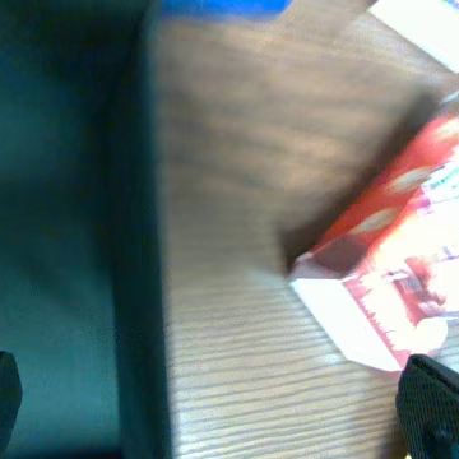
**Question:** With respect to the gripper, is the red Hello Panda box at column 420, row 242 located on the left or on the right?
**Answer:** Right.

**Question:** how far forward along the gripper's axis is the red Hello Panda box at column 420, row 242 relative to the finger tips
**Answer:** 3.6 in.

